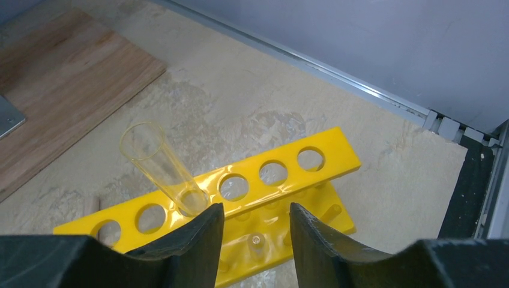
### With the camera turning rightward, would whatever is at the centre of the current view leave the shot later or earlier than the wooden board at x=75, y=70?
later

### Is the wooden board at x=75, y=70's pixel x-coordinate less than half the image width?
yes

